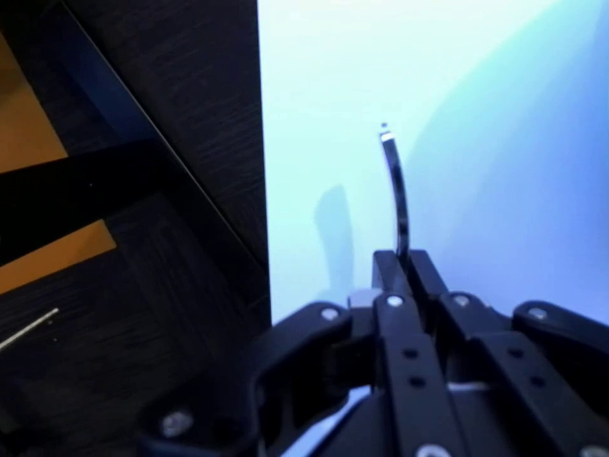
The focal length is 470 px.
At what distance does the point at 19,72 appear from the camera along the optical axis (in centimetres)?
92.0

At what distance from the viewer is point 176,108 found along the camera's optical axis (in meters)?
0.881

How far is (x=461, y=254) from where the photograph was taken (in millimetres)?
198

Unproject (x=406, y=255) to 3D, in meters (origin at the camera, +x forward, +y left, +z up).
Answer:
(0.160, -0.035, -0.009)

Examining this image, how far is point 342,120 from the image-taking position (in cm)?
19.3

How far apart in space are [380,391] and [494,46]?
0.469 ft

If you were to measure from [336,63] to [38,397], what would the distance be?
1.255 metres

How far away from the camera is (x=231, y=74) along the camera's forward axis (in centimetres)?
84.5

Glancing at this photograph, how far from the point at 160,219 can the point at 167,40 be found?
338 millimetres

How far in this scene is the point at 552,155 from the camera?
0.181m

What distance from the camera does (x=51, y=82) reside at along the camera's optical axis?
91.7cm

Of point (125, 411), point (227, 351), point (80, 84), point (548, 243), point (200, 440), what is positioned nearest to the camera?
point (200, 440)

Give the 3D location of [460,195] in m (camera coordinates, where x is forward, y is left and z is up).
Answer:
(0.191, -0.064, 0.013)

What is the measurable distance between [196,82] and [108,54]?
176 millimetres

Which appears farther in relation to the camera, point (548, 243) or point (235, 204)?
point (235, 204)

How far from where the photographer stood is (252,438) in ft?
0.287

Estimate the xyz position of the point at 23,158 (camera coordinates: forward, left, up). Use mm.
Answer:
(969, 575, 142)

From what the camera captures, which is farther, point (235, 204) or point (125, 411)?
point (125, 411)

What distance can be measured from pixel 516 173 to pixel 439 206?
32mm

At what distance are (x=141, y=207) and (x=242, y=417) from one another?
920 millimetres

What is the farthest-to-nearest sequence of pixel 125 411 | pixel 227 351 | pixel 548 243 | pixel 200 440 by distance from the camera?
1. pixel 125 411
2. pixel 227 351
3. pixel 548 243
4. pixel 200 440

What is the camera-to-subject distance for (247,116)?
0.860m

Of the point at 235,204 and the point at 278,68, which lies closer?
the point at 278,68
